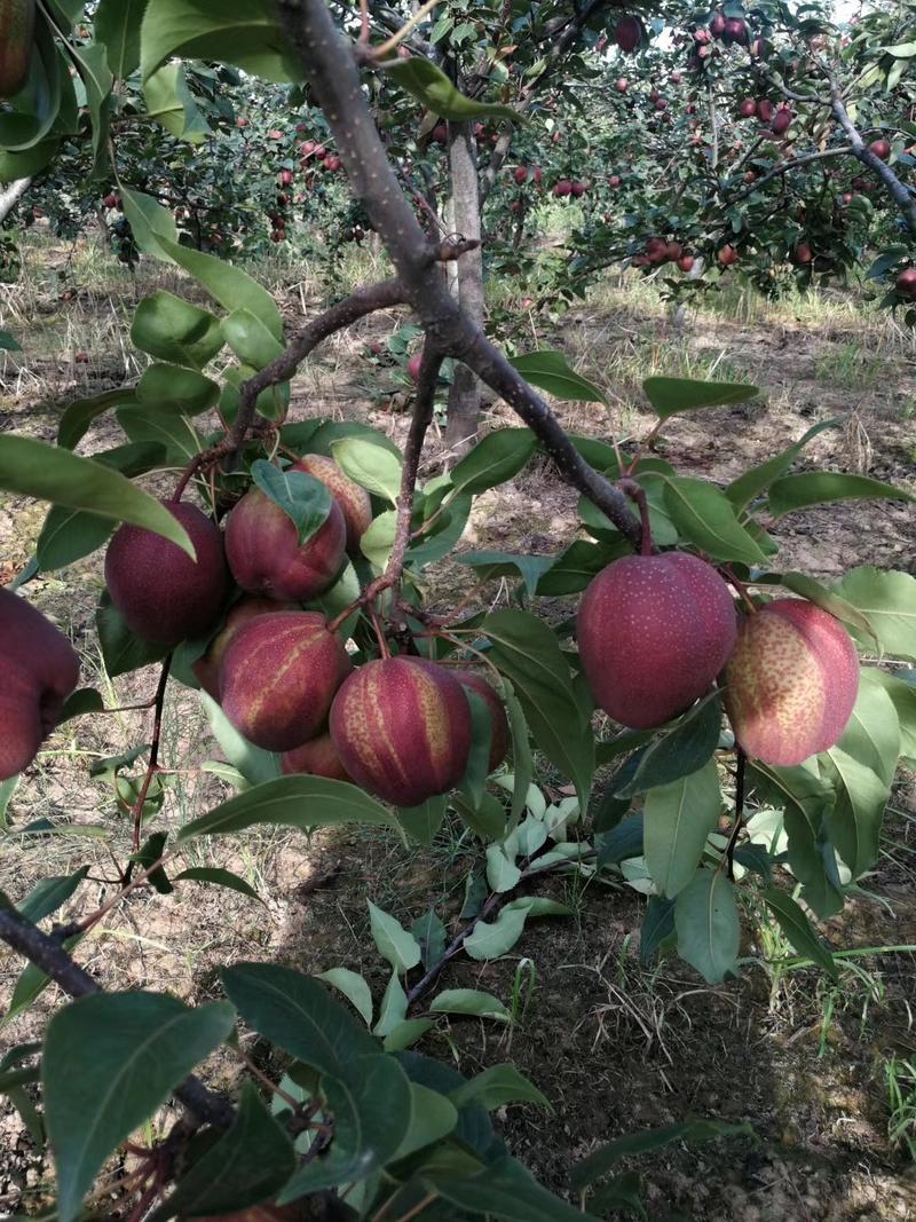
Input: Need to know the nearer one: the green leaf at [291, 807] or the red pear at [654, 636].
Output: The green leaf sits closer.
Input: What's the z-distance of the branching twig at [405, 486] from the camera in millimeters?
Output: About 539 mm from the camera.
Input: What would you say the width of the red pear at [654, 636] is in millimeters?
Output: About 72 mm, judging by the image.
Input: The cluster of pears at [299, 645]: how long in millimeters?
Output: Around 205 mm long.
